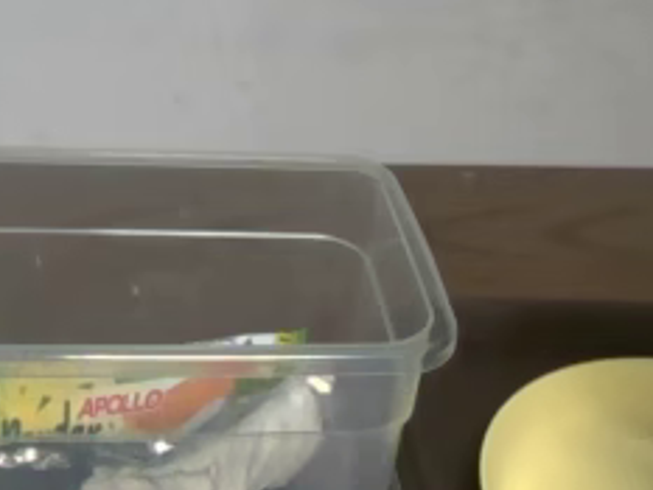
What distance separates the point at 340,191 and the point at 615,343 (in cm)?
17.6

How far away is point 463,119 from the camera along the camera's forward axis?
2.045 ft

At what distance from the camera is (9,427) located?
24.9cm

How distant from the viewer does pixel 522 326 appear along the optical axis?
44.9 cm

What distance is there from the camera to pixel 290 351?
24.8 centimetres

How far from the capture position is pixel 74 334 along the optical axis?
37.7 centimetres

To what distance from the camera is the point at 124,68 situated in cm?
57.3

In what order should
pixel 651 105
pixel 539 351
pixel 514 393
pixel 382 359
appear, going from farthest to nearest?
pixel 651 105 > pixel 539 351 > pixel 514 393 > pixel 382 359

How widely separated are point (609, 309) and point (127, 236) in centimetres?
24.7

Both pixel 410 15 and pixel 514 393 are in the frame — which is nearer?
pixel 514 393

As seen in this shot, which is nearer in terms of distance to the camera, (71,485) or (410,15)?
(71,485)

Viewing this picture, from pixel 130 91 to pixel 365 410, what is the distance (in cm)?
37.4

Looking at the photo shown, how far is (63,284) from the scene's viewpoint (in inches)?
14.40

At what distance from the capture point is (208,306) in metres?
0.38

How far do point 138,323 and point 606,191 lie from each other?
364 millimetres

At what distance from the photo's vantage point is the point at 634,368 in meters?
0.40

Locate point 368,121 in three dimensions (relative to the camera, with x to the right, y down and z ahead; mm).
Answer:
(26, -80, 614)

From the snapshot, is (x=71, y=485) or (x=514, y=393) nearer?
(x=71, y=485)

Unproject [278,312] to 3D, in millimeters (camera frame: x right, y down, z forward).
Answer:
(-21, 29, 383)

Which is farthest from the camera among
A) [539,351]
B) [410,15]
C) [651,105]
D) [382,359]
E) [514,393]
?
[651,105]

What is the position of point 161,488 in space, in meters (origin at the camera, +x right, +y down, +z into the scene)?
(-0.051, 0.075, 0.271)

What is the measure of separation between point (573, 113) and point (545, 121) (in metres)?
0.02

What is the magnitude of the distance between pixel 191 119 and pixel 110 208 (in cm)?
24.9
